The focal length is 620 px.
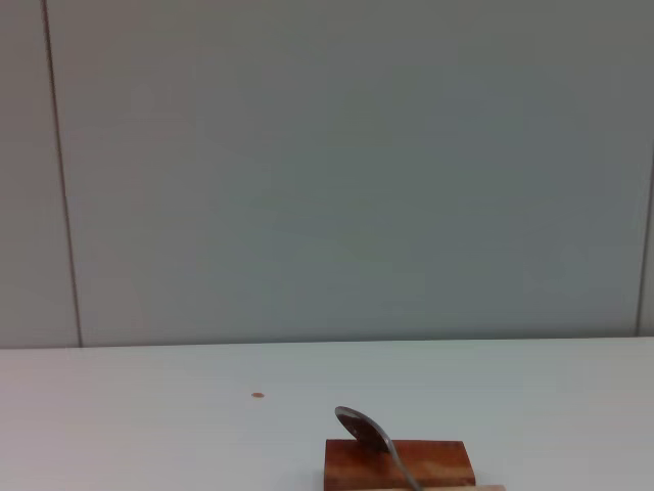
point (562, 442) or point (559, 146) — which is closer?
point (562, 442)

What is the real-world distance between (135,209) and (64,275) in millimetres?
70

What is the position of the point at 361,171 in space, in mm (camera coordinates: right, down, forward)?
(28, -52, 421)

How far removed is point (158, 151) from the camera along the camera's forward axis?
16.40 inches

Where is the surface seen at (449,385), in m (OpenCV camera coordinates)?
(0.077, 0.082, 0.375)

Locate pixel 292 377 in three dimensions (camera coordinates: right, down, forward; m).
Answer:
(-0.017, 0.081, 0.388)

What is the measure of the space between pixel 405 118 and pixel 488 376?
17.4 centimetres

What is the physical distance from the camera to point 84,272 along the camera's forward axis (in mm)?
437

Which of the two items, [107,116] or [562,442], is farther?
[107,116]

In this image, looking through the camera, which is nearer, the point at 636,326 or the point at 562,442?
the point at 562,442

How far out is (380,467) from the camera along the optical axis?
0.252 m

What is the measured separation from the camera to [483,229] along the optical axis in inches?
17.02

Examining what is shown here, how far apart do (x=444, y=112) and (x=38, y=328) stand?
320 millimetres

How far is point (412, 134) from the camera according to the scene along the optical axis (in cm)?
41.5

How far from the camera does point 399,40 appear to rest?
400mm

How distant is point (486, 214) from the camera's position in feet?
1.410

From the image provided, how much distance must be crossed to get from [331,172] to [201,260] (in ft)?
0.360

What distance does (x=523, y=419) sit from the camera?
1.084ft

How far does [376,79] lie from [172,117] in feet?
0.446

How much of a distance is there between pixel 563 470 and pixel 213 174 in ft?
0.896

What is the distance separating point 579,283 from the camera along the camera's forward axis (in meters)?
0.444
